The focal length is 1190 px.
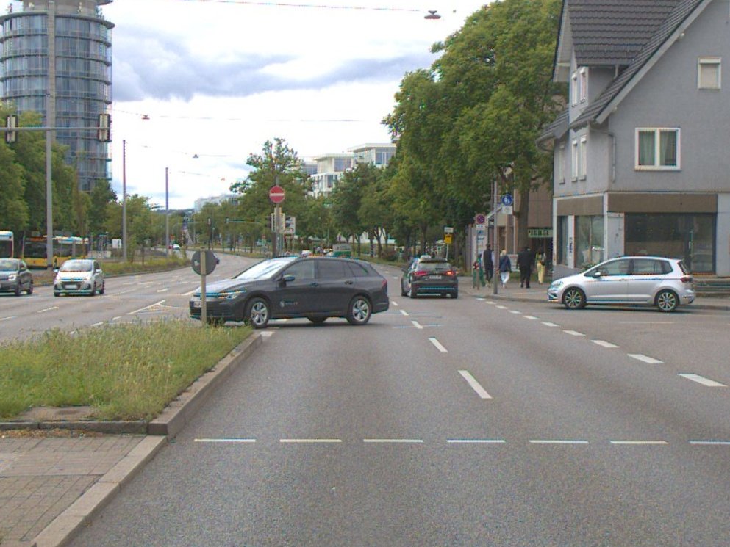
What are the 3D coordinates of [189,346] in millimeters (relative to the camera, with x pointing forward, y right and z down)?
(15393, -2270, 898)

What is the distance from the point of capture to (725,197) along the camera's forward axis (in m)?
43.7

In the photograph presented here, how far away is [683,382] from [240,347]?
627 centimetres

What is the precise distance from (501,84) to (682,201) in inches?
814

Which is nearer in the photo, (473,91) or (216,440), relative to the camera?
(216,440)

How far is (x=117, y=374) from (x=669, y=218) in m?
42.0

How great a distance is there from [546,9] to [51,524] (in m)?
57.2

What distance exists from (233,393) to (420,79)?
163 feet

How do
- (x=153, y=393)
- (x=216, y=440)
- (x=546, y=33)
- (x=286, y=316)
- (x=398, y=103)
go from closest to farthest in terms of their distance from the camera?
1. (x=216, y=440)
2. (x=153, y=393)
3. (x=286, y=316)
4. (x=546, y=33)
5. (x=398, y=103)

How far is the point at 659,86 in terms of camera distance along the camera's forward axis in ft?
143

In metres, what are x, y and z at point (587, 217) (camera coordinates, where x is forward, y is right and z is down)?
(47.90, 9.03, -2.15)

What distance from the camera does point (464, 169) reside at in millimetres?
60432

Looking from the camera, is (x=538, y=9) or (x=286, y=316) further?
(x=538, y=9)

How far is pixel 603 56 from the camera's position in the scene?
1824 inches

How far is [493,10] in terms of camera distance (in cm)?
6196

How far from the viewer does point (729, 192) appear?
43681 millimetres

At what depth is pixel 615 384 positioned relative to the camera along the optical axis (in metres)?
14.5

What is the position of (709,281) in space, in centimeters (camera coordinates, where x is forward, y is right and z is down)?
(4256, 1239, 27)

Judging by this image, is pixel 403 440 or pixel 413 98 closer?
pixel 403 440

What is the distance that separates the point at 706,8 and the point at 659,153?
538 centimetres

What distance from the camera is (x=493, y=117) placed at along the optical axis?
5785cm

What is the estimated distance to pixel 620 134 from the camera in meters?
43.6

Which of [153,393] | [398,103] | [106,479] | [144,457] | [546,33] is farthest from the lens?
[398,103]
